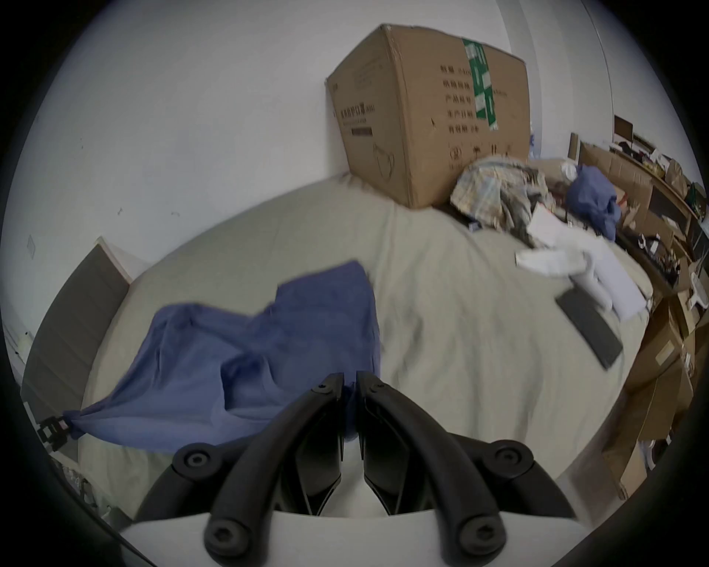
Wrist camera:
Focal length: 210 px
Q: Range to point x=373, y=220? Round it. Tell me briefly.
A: Looks like 51cm.
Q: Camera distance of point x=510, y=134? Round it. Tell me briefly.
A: Its depth is about 42cm.
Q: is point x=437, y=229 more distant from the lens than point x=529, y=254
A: yes
